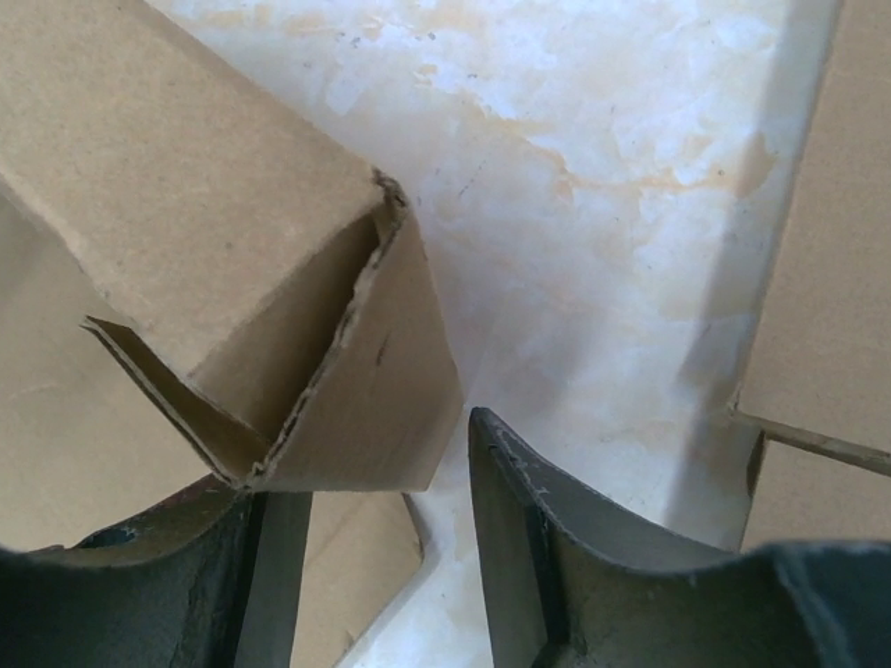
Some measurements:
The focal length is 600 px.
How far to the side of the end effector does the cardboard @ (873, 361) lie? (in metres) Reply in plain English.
Relative to the jaws, the side-to-side position of the cardboard @ (873, 361) is 0.109 metres right.
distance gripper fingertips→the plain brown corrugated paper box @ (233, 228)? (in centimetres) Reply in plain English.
The plain brown corrugated paper box @ (233, 228) sits 8.6 centimetres from the gripper's fingertips.
